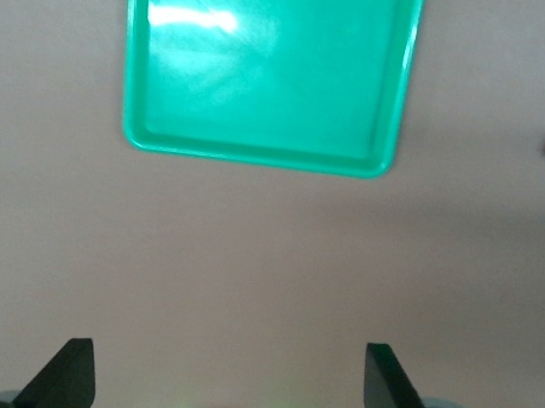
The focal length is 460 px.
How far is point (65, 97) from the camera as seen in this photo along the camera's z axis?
1.911 feet

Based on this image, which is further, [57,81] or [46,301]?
[46,301]

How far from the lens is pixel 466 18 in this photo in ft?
1.792

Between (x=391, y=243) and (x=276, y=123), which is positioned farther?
(x=391, y=243)

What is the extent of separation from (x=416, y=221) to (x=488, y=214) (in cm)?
9.5

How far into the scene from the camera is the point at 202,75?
0.572 metres

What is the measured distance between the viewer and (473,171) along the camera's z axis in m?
0.601

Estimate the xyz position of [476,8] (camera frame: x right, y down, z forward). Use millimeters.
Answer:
(241, -231, 543)

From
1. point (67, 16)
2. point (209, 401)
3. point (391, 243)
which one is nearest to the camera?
point (67, 16)

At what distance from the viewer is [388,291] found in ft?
2.143

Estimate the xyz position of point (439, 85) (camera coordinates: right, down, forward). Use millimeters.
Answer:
(206, -146, 569)

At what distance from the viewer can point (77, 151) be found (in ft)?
1.978

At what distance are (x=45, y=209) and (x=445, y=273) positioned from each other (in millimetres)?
562

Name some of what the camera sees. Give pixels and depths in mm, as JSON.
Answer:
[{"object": "green tray", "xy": [273, 56], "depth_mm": 563}]

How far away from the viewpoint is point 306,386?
2.306 ft

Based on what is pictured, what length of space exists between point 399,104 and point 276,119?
0.151 meters

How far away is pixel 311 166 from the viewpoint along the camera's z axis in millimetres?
579

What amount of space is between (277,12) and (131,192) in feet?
0.985
